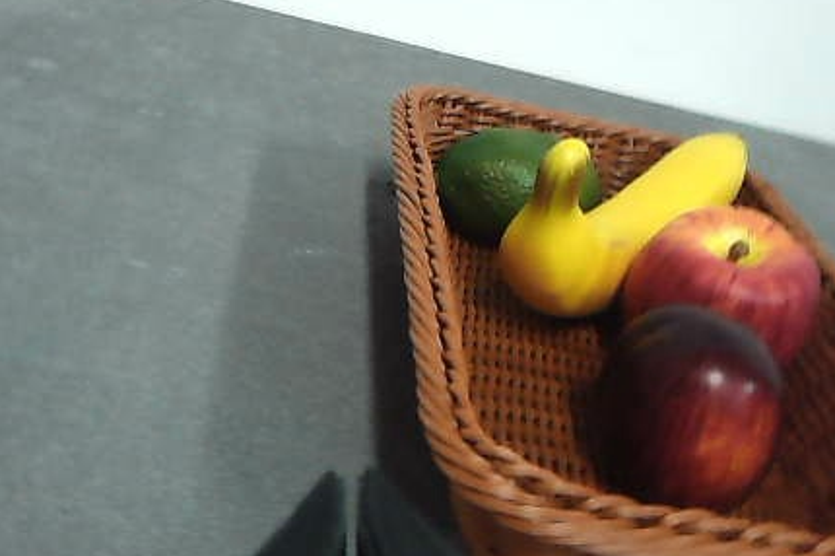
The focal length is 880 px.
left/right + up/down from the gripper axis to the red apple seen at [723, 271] 13.6 centimetres right; 3.9 centimetres down
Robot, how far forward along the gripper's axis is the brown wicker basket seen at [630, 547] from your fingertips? 7.9 centimetres
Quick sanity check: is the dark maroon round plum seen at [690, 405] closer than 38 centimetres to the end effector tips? yes
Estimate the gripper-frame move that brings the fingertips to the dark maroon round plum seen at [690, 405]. 10.2 centimetres right; 5.8 centimetres down; 13.6 centimetres forward
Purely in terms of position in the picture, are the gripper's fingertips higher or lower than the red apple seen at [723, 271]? lower
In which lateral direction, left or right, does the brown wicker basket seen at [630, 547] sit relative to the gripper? right
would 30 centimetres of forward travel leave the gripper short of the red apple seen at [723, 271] no
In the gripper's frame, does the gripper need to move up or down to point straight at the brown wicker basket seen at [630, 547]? down
